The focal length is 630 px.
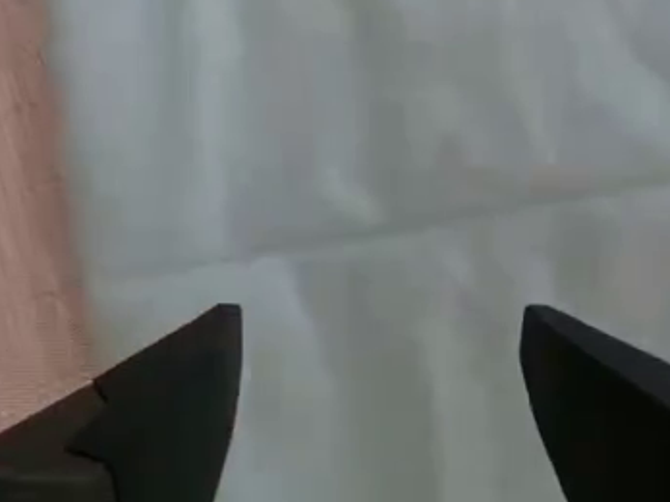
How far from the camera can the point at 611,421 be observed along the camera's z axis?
0.08 meters

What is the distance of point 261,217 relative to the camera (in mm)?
177

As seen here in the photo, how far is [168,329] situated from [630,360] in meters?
0.13

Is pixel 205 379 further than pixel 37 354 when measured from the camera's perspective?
No

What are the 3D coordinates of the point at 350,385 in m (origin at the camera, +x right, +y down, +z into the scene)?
(0.004, 0.036, 0.171)

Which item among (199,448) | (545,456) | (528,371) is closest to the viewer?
(199,448)

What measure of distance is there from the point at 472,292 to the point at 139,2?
0.13m

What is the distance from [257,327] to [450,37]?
97 millimetres

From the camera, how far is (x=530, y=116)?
0.17 m

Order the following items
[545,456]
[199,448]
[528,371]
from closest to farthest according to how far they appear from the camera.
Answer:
1. [199,448]
2. [528,371]
3. [545,456]

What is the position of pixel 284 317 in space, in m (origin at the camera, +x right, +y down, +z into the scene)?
(-0.014, 0.018, 0.174)

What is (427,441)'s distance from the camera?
168 millimetres

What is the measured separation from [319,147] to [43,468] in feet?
0.43

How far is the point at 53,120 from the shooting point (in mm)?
185

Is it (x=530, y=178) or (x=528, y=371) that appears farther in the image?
(x=530, y=178)

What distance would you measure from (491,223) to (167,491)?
12.1cm

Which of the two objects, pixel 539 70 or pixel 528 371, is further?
pixel 539 70

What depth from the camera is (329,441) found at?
171mm

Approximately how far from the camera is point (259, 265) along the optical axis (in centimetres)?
17.6

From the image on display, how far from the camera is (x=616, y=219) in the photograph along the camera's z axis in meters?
0.17

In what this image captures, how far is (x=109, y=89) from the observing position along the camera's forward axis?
7.25 inches

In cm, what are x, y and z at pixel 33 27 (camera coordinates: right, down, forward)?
(-9.1, -6.7, 18.8)
